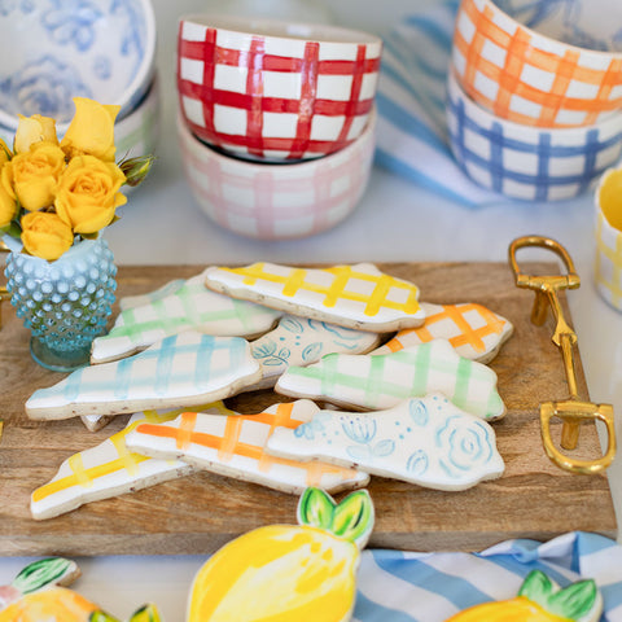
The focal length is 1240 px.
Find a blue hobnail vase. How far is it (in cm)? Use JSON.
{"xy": [64, 301], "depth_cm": 62.3}
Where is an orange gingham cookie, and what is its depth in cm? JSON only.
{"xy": [242, 447], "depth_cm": 58.6}
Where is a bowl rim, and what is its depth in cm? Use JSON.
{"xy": [283, 26], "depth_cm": 75.4}
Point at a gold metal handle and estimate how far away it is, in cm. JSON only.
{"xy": [565, 345], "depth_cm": 63.4}
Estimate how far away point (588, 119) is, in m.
0.71
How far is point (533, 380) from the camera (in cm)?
64.6
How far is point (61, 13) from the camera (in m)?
0.76
